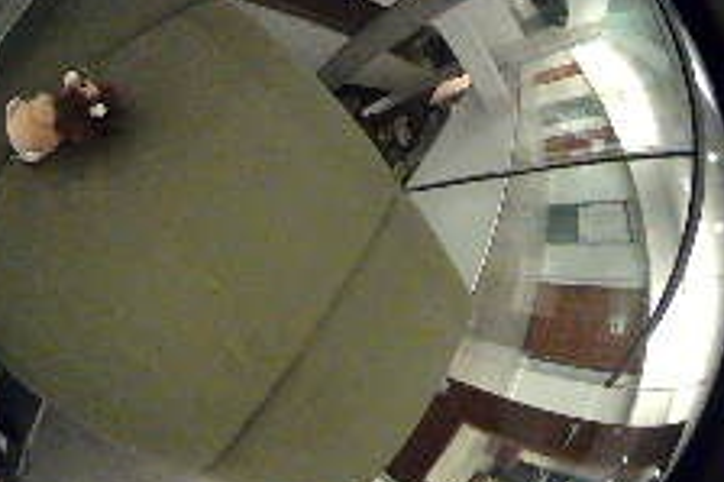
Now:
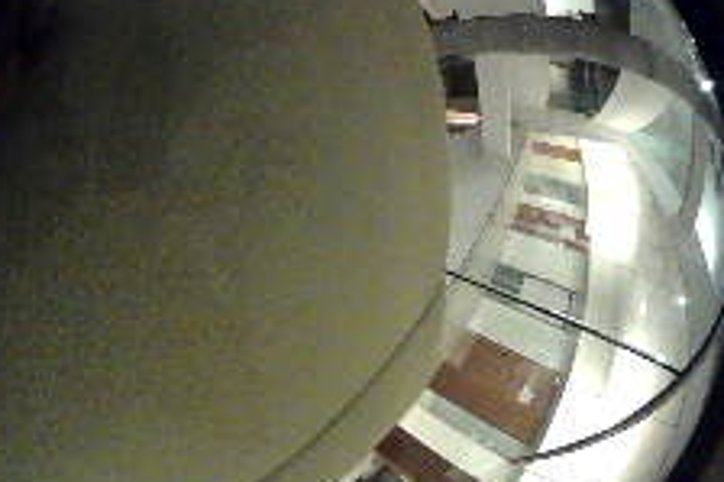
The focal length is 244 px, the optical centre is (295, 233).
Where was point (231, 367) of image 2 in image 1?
[214, 232]
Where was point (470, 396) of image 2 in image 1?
[570, 347]
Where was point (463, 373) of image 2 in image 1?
[557, 327]
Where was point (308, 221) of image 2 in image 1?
[230, 157]
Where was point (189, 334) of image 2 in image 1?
[189, 211]
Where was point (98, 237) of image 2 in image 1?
[150, 175]
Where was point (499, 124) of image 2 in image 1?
[483, 70]
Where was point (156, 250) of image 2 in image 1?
[170, 176]
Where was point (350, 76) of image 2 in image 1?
[229, 97]
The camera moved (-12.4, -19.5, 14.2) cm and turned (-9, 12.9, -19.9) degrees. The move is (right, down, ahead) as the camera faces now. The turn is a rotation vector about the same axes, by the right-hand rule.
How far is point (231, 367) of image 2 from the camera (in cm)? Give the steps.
Same point in image 1: (214, 232)
Lens distortion: too large to triangulate
Estimated depth ≈ 15.3 cm
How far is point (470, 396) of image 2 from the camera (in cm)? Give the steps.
Same point in image 1: (570, 347)
Lens distortion: too large to triangulate
Estimated depth ≈ 234.9 cm
